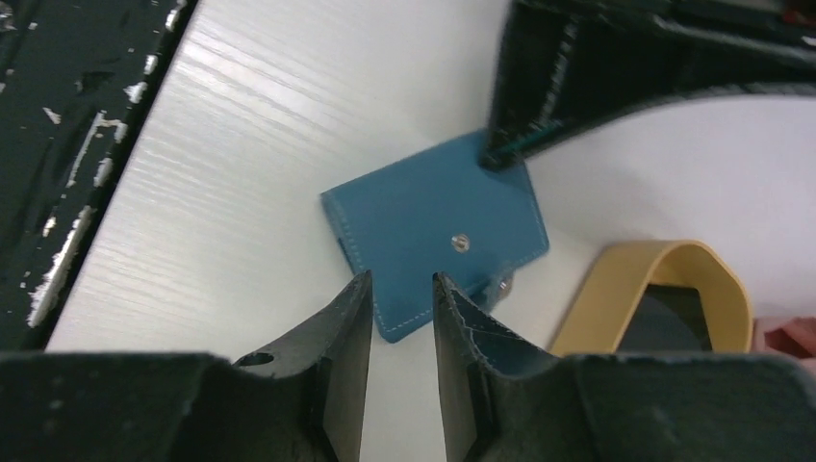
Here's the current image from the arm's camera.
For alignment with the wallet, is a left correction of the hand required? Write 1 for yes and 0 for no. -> 0
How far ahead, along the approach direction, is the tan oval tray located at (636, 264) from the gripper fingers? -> 1.8 inches
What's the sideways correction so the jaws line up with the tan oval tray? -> right by 4.9 inches
